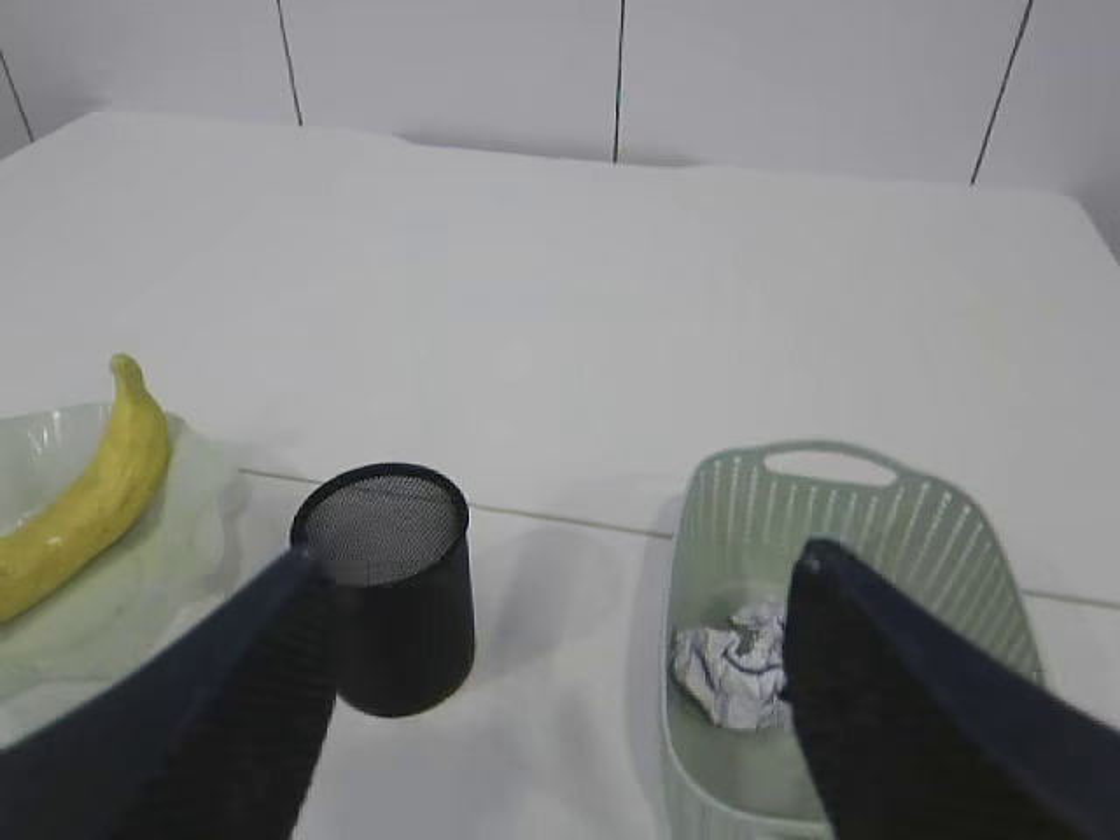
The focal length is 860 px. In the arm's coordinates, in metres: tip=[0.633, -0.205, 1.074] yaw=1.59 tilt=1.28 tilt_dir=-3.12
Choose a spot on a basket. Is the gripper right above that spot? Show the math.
Basket: pixel (737, 786)
Where the gripper would land: below the image
Error right in the image ≈ 0.092 m
Error up in the image ≈ 0.106 m
Image right, in the arm's axes = (cos(yaw), sin(yaw)) = (cos(1.59), sin(1.59)) = (-0.019, 1.000)
Image up, in the arm's axes = (-sin(yaw), cos(yaw)) = (-1.000, -0.019)
Move = error right × image right + error up × image up = 0.092 × (-0.019, 1.000) + 0.106 × (-1.000, -0.019) = (-0.108, 0.090) m
Goal = tip + move = (0.633, -0.205) + (-0.108, 0.090) = (0.525, -0.115) m
Length of the move = √((-0.108)² + 0.090²) = 0.141 m
Lined up (within 0.02 m)? 0.141 ≥ 0.02, so no
